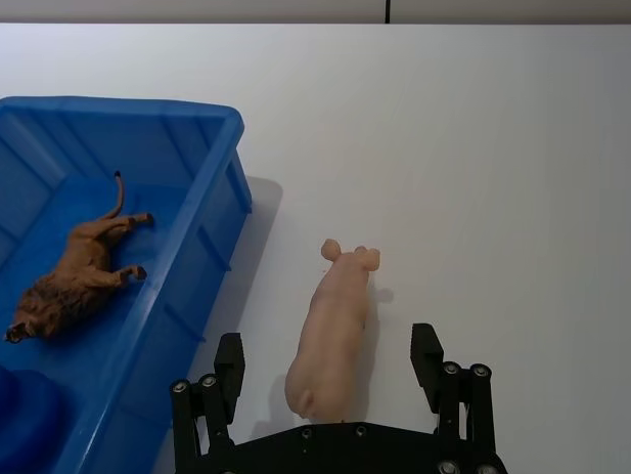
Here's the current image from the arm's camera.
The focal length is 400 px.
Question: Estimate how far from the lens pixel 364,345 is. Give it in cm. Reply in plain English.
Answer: The distance from the camera to pixel 364,345 is 22.1 cm.

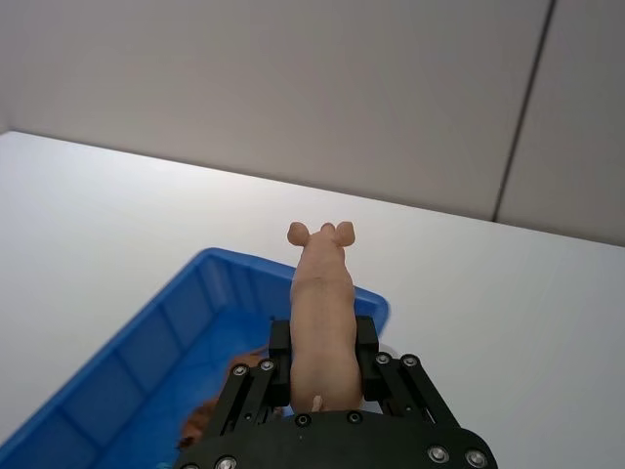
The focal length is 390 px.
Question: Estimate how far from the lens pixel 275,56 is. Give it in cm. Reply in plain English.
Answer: The distance from the camera to pixel 275,56 is 46.0 cm.

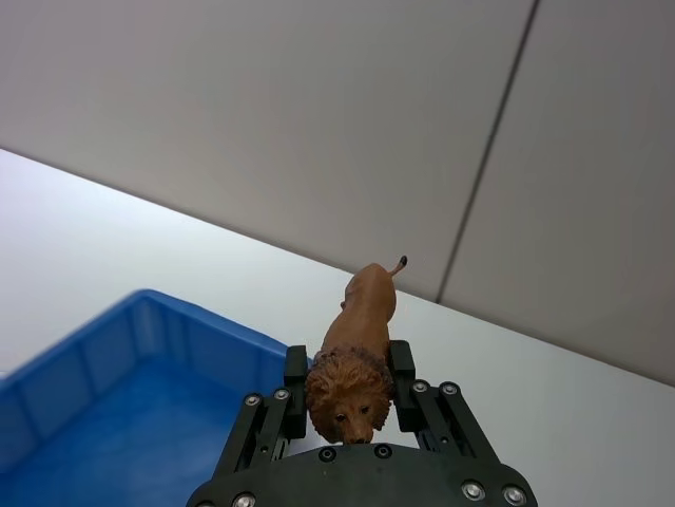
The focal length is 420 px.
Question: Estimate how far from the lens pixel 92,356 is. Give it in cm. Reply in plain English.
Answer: The distance from the camera to pixel 92,356 is 32.3 cm.

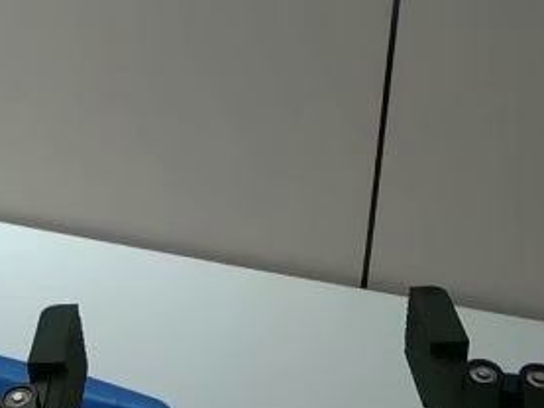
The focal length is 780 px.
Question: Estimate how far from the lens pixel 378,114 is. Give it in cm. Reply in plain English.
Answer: The distance from the camera to pixel 378,114 is 51.9 cm.

